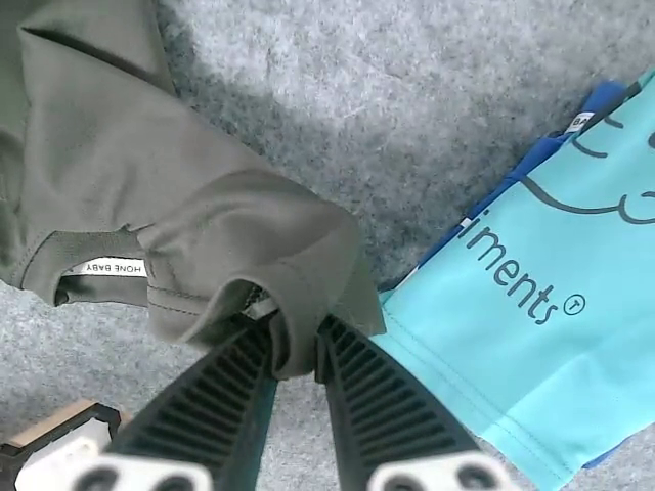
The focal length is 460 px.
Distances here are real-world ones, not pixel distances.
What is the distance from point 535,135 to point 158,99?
171mm

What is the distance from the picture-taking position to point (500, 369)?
22.3cm

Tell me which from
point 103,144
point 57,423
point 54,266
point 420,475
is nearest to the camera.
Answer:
point 420,475

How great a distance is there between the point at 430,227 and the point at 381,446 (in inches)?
6.41

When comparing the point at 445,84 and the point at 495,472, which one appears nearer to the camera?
the point at 495,472

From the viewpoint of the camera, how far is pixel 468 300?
0.208 metres

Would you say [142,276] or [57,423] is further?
[57,423]

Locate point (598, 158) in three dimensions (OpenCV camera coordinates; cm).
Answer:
(10.5, -3.6, 18.7)

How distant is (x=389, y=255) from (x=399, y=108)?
0.073m

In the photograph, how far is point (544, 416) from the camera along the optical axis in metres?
0.231

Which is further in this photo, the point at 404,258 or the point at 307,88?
the point at 404,258

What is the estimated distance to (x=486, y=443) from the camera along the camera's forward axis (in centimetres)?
27.9

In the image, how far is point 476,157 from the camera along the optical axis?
0.225 metres

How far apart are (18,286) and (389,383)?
0.197 meters

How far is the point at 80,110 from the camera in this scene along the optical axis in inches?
7.30

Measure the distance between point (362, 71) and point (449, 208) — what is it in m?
0.079

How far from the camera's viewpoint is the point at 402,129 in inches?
8.63

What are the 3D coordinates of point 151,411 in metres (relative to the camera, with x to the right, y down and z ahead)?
(-0.035, 0.031, 0.086)

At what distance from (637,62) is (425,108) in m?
0.100

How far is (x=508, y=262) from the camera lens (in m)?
0.207

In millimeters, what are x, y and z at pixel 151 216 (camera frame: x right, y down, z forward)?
(-78, -13, 194)

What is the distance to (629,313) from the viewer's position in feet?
0.734

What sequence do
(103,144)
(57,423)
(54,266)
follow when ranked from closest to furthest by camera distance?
(103,144), (54,266), (57,423)
